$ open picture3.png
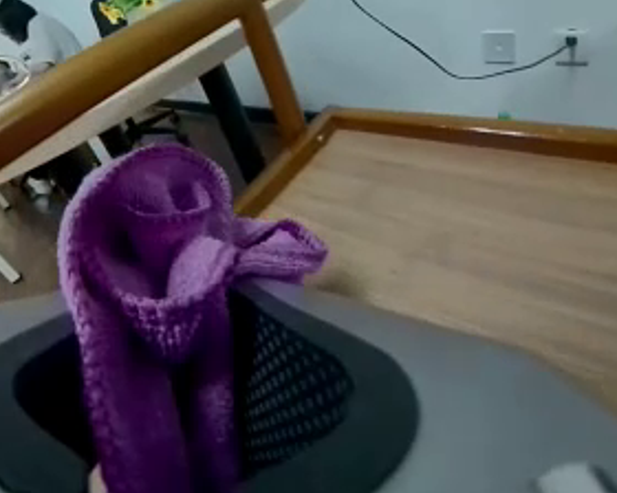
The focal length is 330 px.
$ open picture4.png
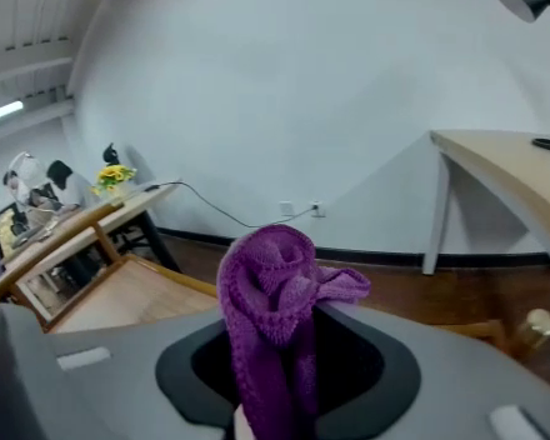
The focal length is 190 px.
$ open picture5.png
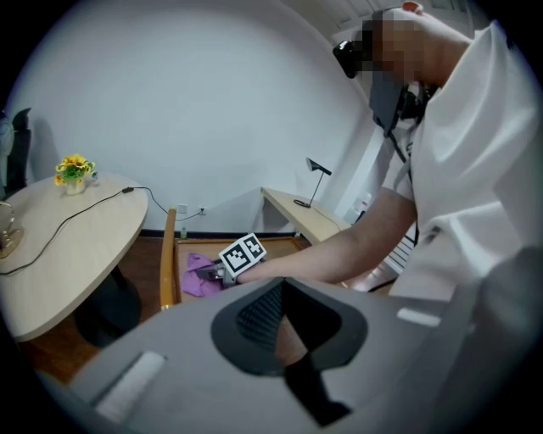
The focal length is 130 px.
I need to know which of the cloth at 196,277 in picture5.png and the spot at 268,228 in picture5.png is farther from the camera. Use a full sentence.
Of the cloth at 196,277 in picture5.png and the spot at 268,228 in picture5.png, the camera is farther from the spot at 268,228 in picture5.png.
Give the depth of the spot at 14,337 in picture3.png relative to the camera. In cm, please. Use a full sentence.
The distance from the camera to the spot at 14,337 in picture3.png comes out to 5.9 cm.
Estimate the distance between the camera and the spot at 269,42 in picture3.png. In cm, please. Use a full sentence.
Looking through the camera, the spot at 269,42 in picture3.png is about 18.7 cm away.
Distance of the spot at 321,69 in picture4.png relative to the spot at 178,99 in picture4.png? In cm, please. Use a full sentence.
The spot at 321,69 in picture4.png lies at a distance from the spot at 178,99 in picture4.png of about 95.9 cm.
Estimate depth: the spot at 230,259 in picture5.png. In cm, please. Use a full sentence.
The camera sees the spot at 230,259 in picture5.png at a depth of 26.9 cm.
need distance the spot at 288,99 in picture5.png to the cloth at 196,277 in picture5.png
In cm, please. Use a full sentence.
Going straight from the spot at 288,99 in picture5.png to the cloth at 196,277 in picture5.png covers 149.3 cm.
